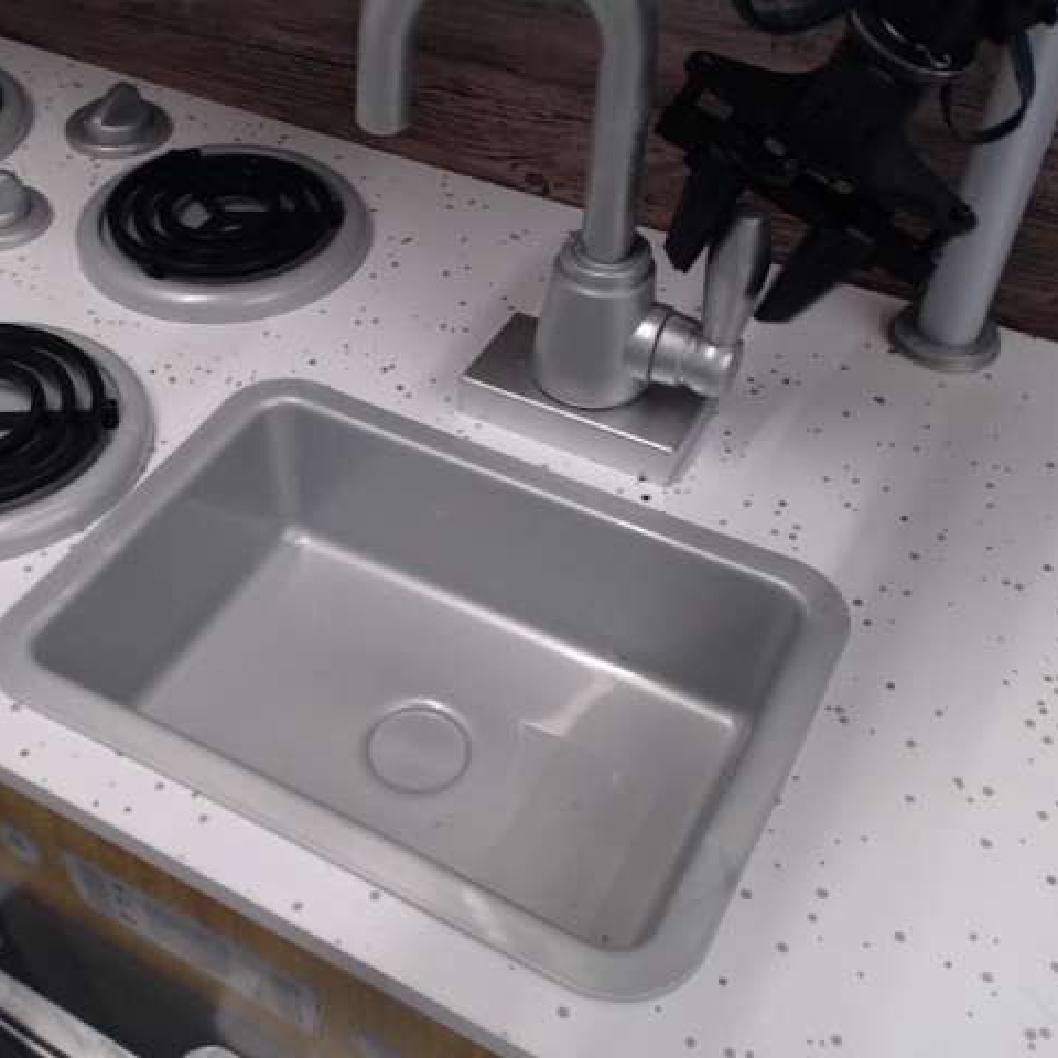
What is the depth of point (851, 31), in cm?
37.8
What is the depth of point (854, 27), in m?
0.377
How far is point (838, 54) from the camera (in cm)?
38.8
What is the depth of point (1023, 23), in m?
0.370
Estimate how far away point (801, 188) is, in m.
0.432
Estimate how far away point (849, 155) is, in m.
0.408
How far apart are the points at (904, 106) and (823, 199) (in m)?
0.047
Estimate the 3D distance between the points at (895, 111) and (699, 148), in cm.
6.7
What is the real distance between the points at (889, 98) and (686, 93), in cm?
6.6
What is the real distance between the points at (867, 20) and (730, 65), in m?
0.056
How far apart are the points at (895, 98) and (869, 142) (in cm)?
1.6
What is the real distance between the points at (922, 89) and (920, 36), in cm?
1.7
